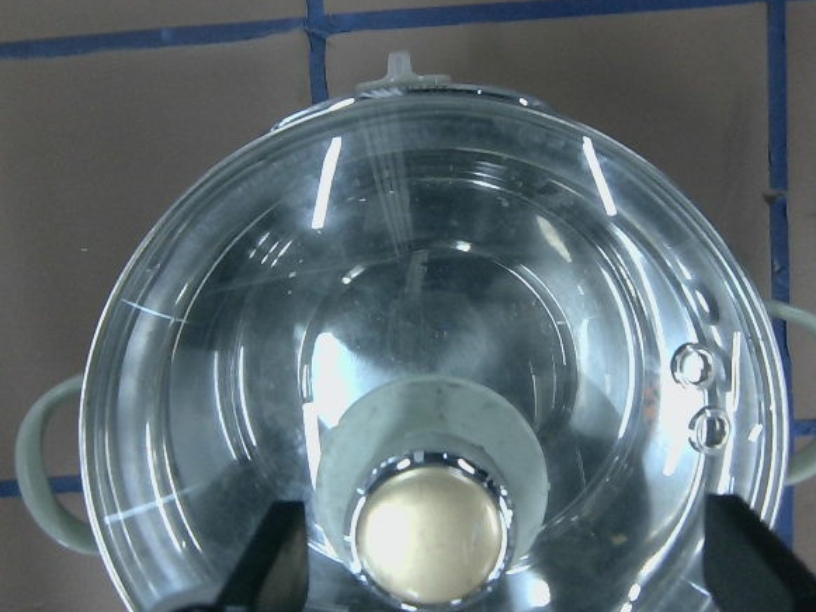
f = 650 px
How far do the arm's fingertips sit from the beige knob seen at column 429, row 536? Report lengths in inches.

0.8

